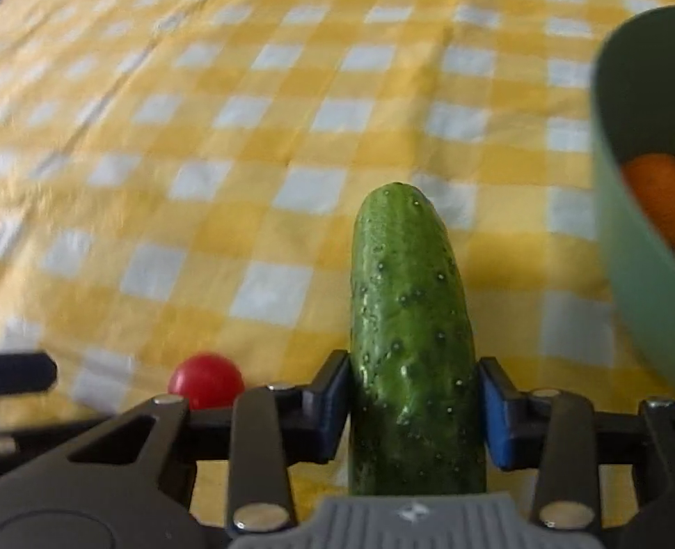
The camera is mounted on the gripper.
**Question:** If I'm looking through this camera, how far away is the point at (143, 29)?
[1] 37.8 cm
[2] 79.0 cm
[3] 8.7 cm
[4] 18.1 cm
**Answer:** 1

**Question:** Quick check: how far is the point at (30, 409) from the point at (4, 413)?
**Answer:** 1.7 cm

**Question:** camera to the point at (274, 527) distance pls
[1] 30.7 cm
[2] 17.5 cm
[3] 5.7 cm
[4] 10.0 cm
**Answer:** 3

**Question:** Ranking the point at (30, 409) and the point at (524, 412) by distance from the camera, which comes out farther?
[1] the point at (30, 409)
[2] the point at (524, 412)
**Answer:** 1

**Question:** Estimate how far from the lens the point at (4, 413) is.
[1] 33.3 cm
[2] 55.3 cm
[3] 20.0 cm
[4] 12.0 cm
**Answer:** 3

